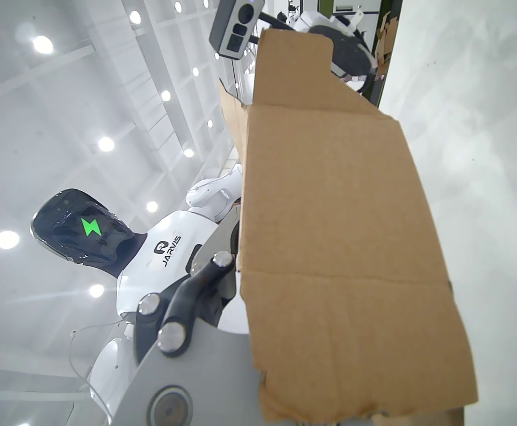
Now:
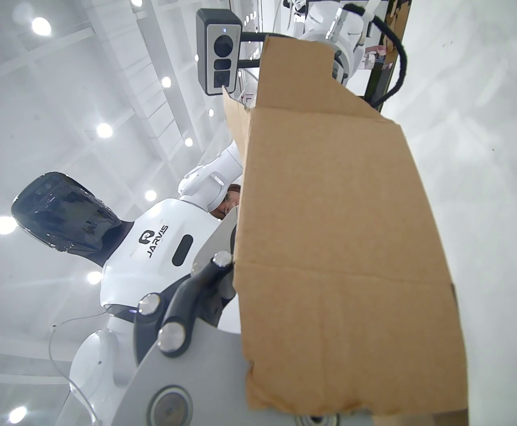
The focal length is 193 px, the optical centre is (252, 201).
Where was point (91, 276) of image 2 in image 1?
[94, 289]
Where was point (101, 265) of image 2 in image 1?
[115, 276]
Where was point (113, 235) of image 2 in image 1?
[127, 246]
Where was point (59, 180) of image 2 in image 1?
[76, 197]
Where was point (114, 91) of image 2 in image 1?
[115, 105]
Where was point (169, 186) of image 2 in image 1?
[170, 196]
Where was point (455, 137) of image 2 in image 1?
[440, 148]
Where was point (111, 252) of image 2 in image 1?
[126, 263]
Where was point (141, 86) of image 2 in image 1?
[141, 101]
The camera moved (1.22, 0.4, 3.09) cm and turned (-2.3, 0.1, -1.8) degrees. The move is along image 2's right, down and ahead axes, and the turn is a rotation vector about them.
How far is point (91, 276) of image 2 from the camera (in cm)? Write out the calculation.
Same point in image 1: (94, 289)
Lens distortion: too large to triangulate
Estimated depth ≈ 348.3 cm
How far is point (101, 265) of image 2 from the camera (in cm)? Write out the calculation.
Same point in image 1: (115, 276)
Lens distortion: too large to triangulate
Estimated depth ≈ 47.2 cm
